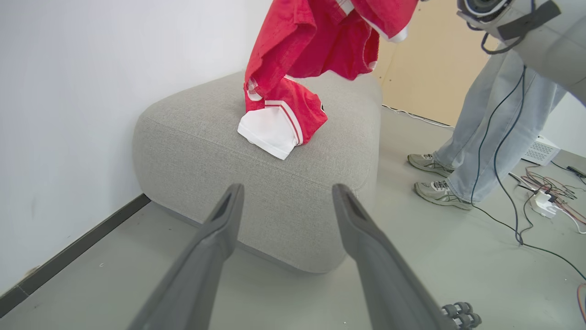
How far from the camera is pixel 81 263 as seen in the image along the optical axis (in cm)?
49.8

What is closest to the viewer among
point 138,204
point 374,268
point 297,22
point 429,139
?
point 374,268

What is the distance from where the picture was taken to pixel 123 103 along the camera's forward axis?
486 mm

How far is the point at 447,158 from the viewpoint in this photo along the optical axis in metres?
1.046

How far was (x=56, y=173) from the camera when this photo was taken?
411mm

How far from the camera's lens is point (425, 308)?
0.050m

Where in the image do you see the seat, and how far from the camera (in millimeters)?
[206, 151], 430 millimeters

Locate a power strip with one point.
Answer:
[549, 192]

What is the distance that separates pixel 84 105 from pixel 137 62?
0.461 ft

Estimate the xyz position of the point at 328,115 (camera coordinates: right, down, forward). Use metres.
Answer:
(0.090, -0.105, 0.553)

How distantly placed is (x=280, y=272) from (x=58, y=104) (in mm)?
585

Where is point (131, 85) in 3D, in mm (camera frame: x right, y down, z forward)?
(-358, -163, 487)

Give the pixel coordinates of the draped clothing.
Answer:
(297,68)

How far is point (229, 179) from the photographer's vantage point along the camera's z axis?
425 mm

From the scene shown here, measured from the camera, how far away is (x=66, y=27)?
33.8 cm

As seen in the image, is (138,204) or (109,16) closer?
(109,16)

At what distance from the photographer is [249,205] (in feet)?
1.409

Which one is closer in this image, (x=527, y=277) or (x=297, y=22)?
(x=297, y=22)

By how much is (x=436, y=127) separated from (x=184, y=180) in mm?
1809

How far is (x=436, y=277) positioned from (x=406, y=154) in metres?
0.732
